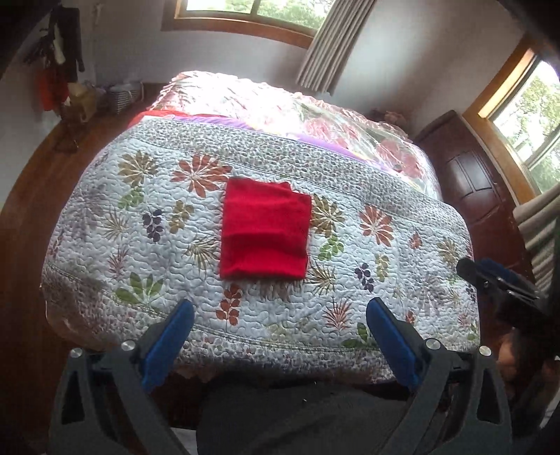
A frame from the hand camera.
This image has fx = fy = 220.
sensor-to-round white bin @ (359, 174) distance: can't see any round white bin
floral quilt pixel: (350, 280)
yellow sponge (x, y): can't see any yellow sponge
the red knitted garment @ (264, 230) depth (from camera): 28 centimeters
